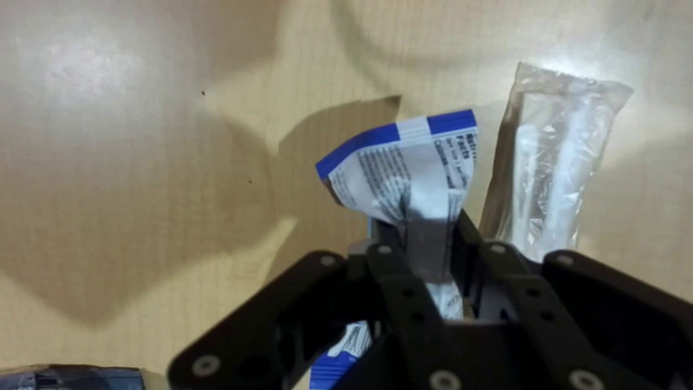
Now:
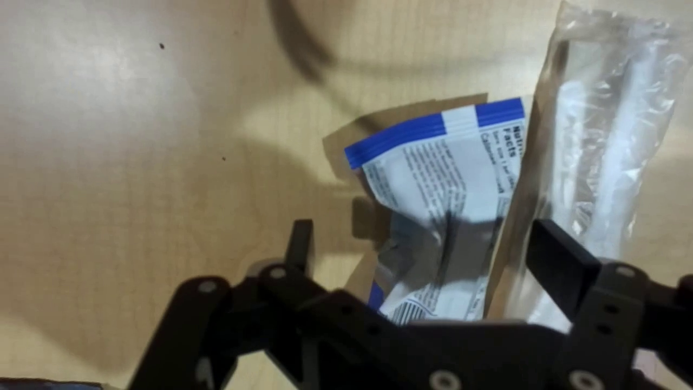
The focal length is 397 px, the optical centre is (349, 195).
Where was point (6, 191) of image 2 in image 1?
[68, 207]
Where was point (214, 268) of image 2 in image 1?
[239, 270]
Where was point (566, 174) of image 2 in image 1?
[522, 196]
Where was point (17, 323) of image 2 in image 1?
[70, 317]
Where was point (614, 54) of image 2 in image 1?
[557, 105]
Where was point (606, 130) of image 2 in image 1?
[552, 163]
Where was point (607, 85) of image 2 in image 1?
[553, 129]
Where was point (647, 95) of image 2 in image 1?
[583, 137]
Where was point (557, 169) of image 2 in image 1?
[516, 193]
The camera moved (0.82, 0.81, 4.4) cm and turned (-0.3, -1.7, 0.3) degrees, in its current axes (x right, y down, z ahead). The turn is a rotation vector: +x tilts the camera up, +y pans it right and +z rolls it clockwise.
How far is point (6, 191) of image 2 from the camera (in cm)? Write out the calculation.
Same point in image 1: (68, 207)
Lens distortion: small
Corrected for the turn = (68, 207) rotated by (0.3, 1.7, -0.3) degrees = (85, 206)
Parallax in x = 85 − 6 = 79 px
Pixels from centre = 85 − 349 = -264 px
Depth = (focal length × move right − pixels from centre × move ahead) ÷ parallax = (397 × 0.82 − (-264) × 4.4) ÷ 79 = (325.54 − (-1161.6)) ÷ 79 = 1487.14 ÷ 79 = 18.8 cm
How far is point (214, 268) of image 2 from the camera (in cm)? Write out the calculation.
Same point in image 1: (239, 270)
Lens distortion: small
Corrected for the turn = (239, 270) rotated by (0.3, 1.7, -0.3) degrees = (252, 268)
Parallax in x = 252 − 214 = 38 px
Pixels from centre = 252 − 349 = -97 px
Depth = (focal length × move right − pixels from centre × move ahead) ÷ parallax = (397 × 0.82 − (-97) × 4.4) ÷ 38 = (325.54 − (-426.8)) ÷ 38 = 752.34 ÷ 38 = 19.8 cm
